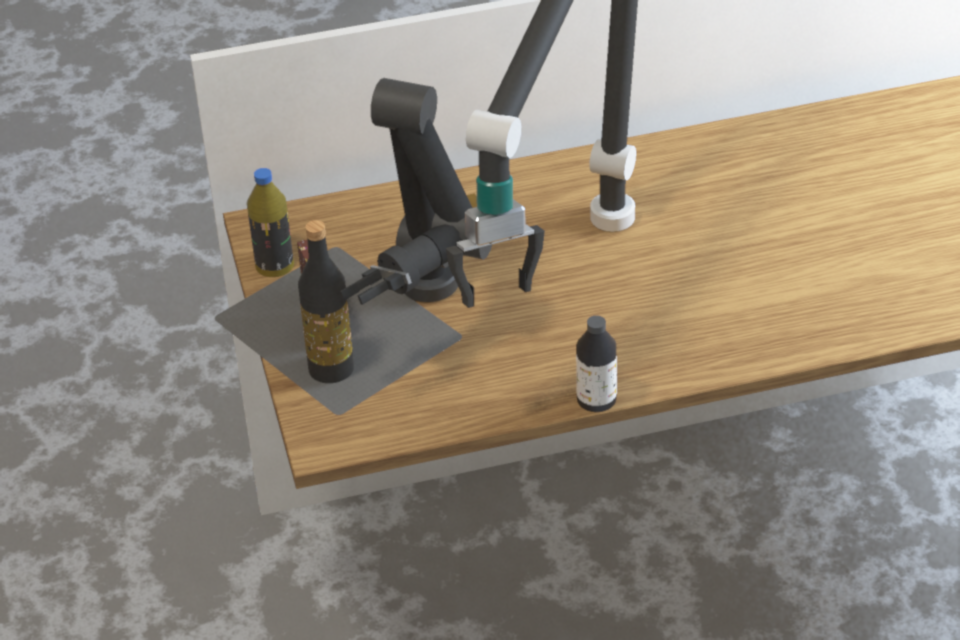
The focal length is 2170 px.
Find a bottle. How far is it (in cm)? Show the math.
Location: (324, 312)
Edge pixels: (300, 304), (341, 299)
Size in pixels = √((341 - 300)² + (304 - 299)²) = 41 px
Real size ≈ 6.8 cm
Depth = focal length · real size / size in pixels = 2170 · 6.8 / 41 = 359.9 cm
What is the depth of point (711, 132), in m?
4.026
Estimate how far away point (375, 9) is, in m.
5.890
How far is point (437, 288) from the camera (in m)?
3.673
